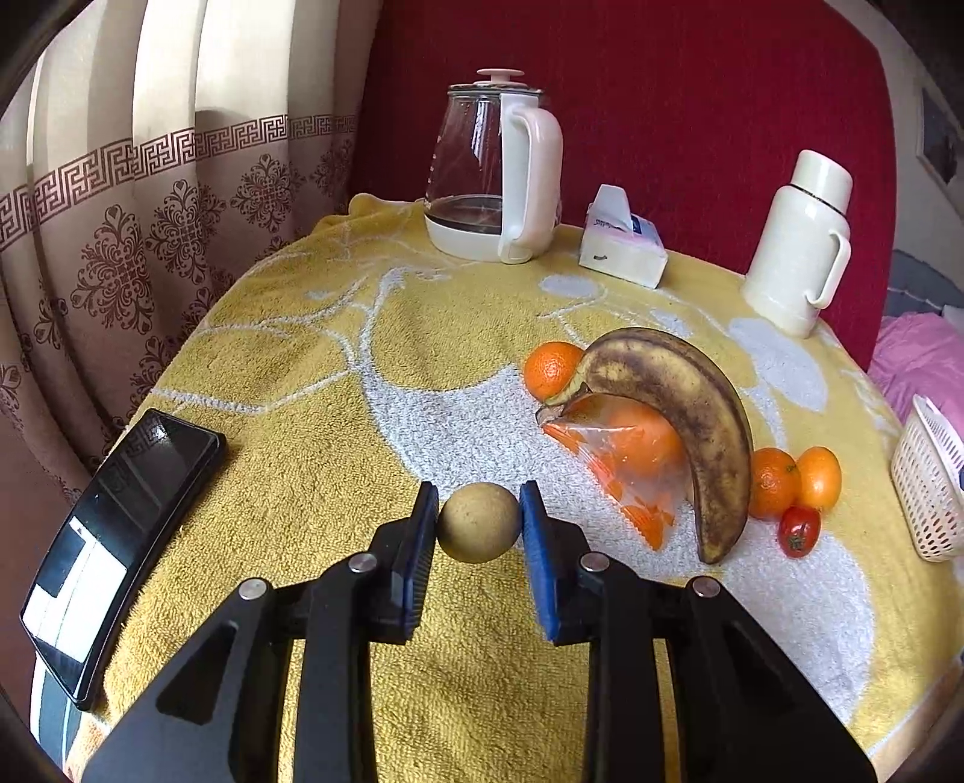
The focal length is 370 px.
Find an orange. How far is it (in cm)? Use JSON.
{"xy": [550, 365], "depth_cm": 18.8}
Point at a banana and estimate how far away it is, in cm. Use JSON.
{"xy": [654, 368], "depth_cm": 13.2}
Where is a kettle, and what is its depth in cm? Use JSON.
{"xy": [497, 161], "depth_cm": 30.3}
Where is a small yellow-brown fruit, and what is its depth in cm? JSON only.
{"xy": [480, 523], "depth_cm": 10.8}
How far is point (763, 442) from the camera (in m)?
0.199
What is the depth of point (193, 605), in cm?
9.4
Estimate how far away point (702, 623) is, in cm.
5.3
